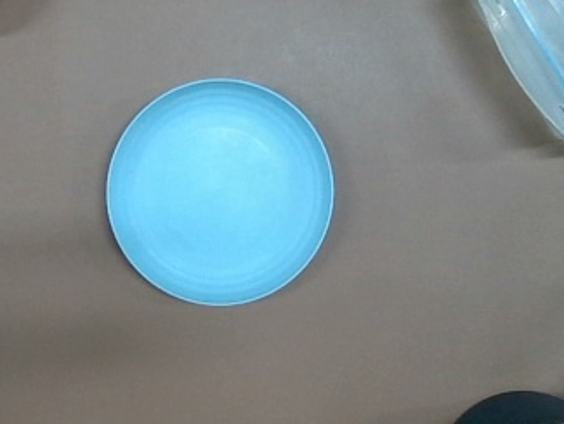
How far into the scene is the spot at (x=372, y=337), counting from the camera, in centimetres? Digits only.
64.3
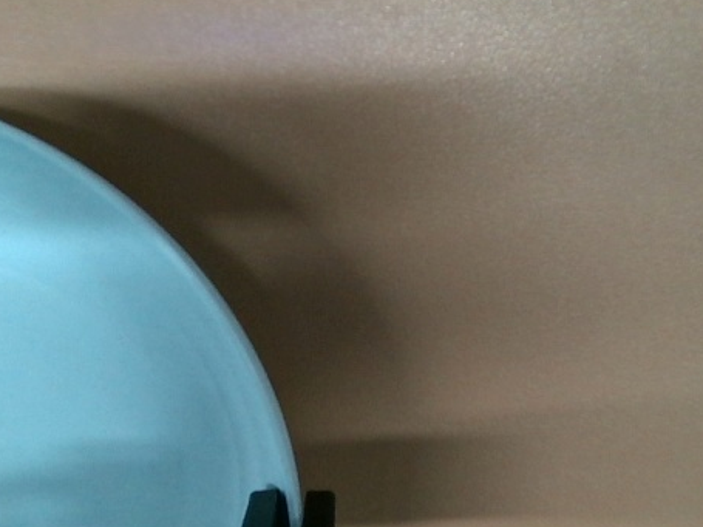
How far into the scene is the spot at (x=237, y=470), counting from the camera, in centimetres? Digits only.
15.9
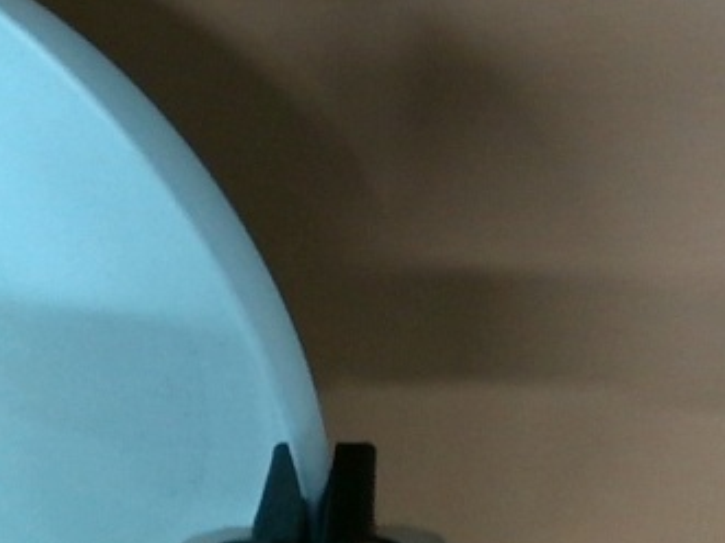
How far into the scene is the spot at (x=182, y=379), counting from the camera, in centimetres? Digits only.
16.6
